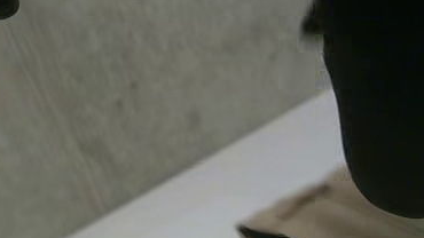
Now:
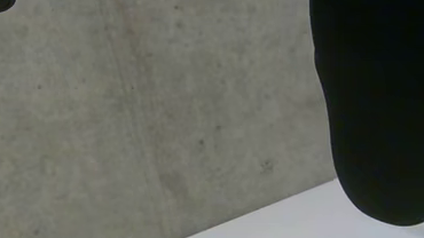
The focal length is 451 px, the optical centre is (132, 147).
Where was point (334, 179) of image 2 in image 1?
[268, 123]
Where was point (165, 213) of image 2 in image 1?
[93, 184]
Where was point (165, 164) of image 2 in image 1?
[83, 130]
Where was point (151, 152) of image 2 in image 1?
[65, 120]
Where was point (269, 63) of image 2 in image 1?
[176, 11]
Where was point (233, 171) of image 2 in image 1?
[158, 128]
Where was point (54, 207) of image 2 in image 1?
out of view
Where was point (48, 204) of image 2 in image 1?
out of view
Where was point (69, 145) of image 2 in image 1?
out of view
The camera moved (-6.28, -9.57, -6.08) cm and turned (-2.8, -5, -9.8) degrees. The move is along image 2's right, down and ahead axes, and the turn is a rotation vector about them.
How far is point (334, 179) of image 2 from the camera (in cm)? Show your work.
Same point in image 1: (268, 123)
Lens distortion: small
Corrected for the turn = (268, 123) rotated by (2.8, 5, 9.8) degrees = (317, 128)
Parallax in y = 128 - 179 = -51 px
Pixels from centre = 128 - 147 = -19 px
Depth = (focal length · move down - pixels from centre · move ahead) / parallax = (451 · (-9.57) - (-19) · (-6.08)) / (-51) = (-4316.07 - 115.52) / (-51) = -4431.59 / (-51) = 86.9 cm
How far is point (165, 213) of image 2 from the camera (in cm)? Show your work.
Same point in image 1: (93, 184)
Lens distortion: small
Corrected for the turn = (93, 184) rotated by (2.8, 5, 9.8) degrees = (129, 158)
Parallax in y = 158 - 213 = -55 px
Pixels from centre = 158 - 147 = 11 px
Depth = (focal length · move down - pixels from centre · move ahead) / parallax = (451 · (-9.57) - 11 · (-6.08)) / (-55) = (-4316.07 - (-66.88)) / (-55) = -4249.19 / (-55) = 77.3 cm
